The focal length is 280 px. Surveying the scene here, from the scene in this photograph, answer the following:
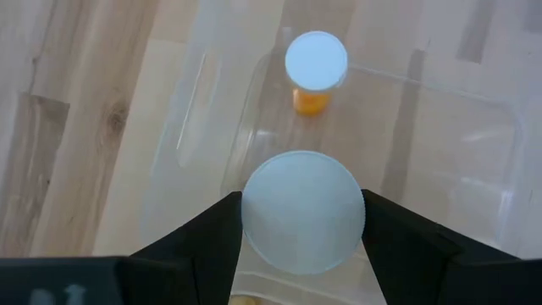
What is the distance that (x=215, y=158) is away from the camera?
7.12 inches

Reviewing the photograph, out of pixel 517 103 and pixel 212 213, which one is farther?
pixel 517 103

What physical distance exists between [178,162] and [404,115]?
15.1 centimetres

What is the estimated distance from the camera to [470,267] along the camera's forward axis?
0.050m

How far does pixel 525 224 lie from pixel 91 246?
28.2 centimetres

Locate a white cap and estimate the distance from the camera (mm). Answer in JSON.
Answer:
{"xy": [302, 211], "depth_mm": 97}

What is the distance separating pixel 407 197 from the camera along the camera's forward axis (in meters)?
0.174

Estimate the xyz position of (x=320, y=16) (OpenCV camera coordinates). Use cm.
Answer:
(3.1, -9.2, 18.1)

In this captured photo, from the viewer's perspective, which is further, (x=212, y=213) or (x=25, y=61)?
(x=25, y=61)

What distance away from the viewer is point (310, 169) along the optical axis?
9.8 cm

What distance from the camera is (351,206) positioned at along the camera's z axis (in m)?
0.096

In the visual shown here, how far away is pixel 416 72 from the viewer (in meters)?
0.177

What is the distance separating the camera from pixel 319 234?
96 millimetres

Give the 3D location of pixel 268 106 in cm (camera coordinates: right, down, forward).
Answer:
(-0.4, -3.3, 18.3)

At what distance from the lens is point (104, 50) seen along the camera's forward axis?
19.3cm

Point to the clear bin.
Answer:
[440,145]

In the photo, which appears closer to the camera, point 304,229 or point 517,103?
point 304,229

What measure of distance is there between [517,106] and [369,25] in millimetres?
107

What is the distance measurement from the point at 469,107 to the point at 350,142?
0.080m
